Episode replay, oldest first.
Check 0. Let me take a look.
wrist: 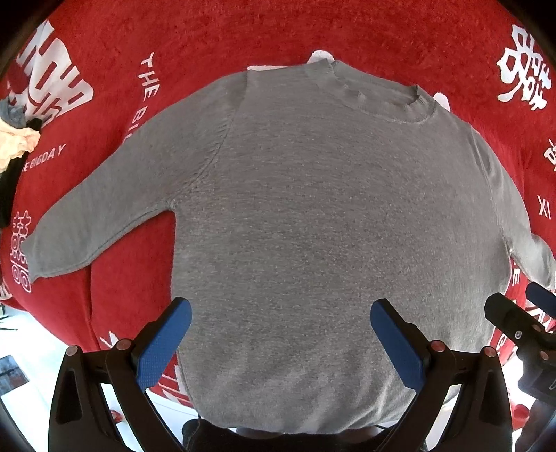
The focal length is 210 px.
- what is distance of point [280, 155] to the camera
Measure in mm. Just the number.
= 180
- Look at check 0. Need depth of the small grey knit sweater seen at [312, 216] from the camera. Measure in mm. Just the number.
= 177
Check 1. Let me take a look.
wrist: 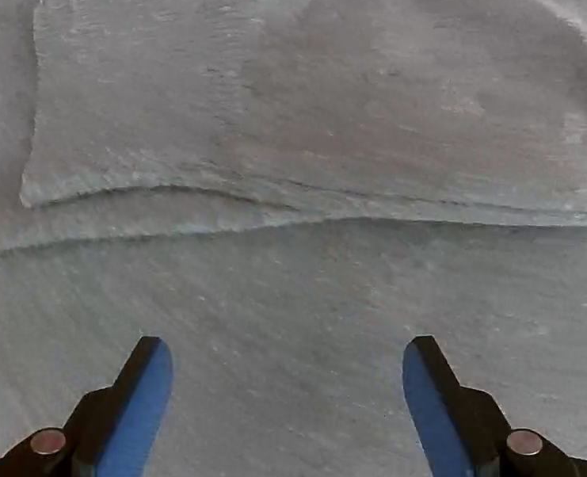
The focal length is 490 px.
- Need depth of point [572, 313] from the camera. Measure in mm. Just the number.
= 153
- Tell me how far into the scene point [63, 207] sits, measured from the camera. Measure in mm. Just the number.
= 162
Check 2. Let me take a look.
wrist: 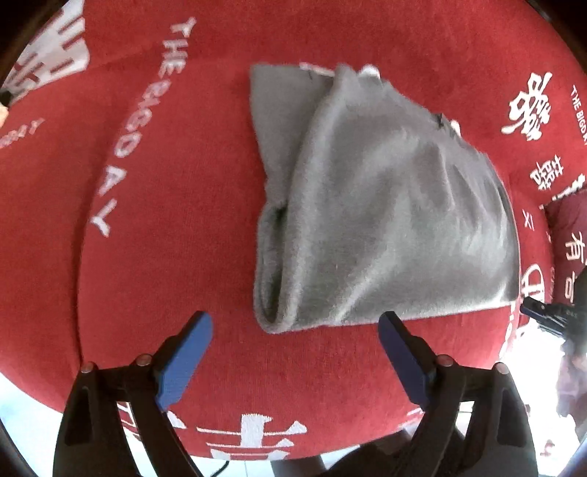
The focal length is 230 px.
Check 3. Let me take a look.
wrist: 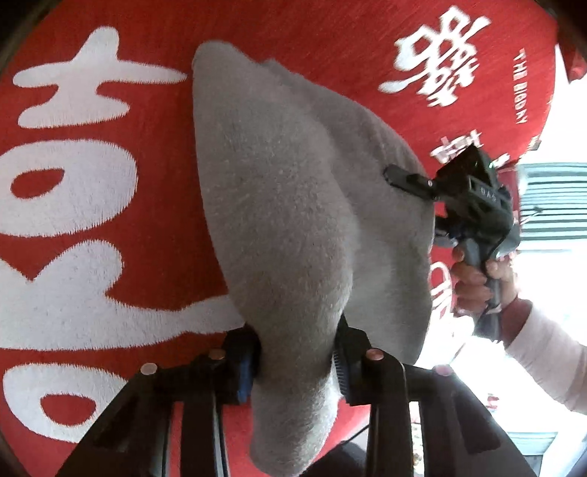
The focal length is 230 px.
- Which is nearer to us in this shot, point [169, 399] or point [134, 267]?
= point [169, 399]
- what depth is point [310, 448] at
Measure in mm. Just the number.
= 91
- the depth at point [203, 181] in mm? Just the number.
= 106
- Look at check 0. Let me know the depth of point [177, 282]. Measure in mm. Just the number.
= 171
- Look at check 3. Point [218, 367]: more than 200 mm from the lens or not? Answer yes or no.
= No.
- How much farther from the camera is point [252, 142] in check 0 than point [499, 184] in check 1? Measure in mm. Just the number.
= 34
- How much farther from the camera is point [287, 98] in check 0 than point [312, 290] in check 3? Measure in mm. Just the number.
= 88
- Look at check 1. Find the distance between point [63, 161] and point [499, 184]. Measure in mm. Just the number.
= 150
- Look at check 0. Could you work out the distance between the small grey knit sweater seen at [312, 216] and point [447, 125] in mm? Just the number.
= 228
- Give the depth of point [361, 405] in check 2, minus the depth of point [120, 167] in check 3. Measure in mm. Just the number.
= 86
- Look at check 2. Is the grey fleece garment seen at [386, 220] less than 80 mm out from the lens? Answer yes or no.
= No.
